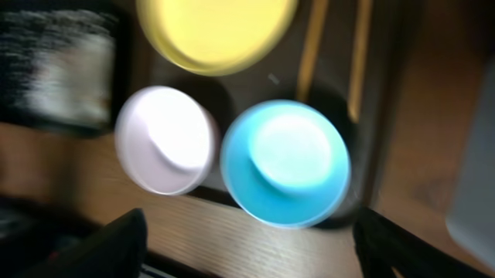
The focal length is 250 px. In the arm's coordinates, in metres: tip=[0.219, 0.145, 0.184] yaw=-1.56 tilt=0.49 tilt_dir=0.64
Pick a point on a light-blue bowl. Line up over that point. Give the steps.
Light-blue bowl: at (286, 207)
Spot straight below the gripper: (298, 163)
Gap right in the image ≈ -0.009 m
Gap up in the image ≈ -0.045 m
Image right, in the arm's axes = (cos(yaw), sin(yaw)) = (cos(-1.56), sin(-1.56)) = (0.011, -1.000)
Image up, in the arm's axes = (-sin(yaw), cos(yaw)) = (1.000, 0.011)
Move = gap right × image right + gap up × image up = -0.009 × (0.011, -1.000) + (-0.045) × (1.000, 0.011) = (-0.045, 0.009) m
Goal = tip + move = (0.219, 0.145) + (-0.045, 0.009) = (0.174, 0.154) m
Distance to move = √((-0.045)² + 0.009²) = 0.046 m
Lined up before moving (within 0.02 m)? 0.046 ≥ 0.02, so no
